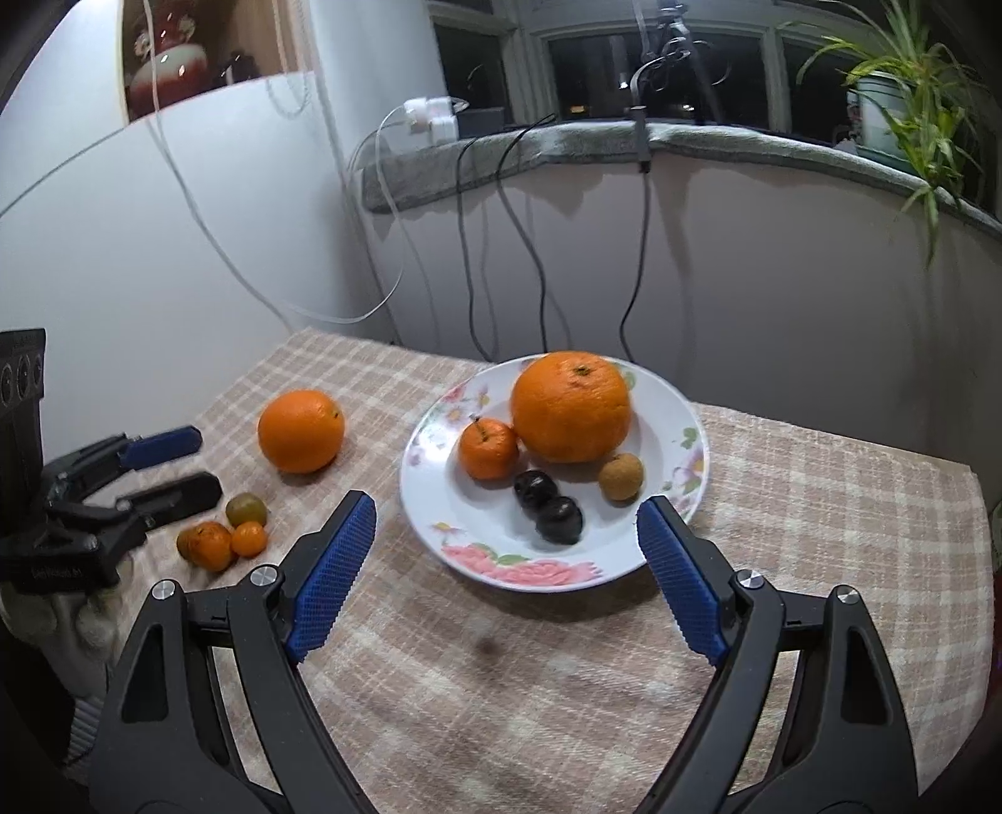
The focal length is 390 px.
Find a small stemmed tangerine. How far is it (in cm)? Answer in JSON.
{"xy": [488, 447], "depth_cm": 22.1}
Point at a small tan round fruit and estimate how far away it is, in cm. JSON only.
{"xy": [619, 478], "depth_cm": 19.9}
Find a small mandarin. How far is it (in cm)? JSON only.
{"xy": [210, 544], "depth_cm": 19.5}
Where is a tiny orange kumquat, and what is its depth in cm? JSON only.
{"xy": [248, 541], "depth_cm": 20.8}
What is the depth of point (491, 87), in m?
0.849
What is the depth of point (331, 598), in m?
0.077
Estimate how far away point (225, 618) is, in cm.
5.4
